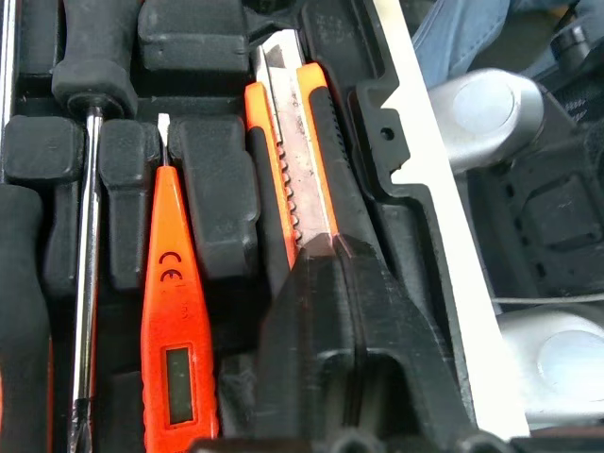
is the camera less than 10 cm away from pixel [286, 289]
yep
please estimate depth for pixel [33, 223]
Looks like 0.098 m.
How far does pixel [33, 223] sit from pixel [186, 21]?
They're about 0.083 m apart.
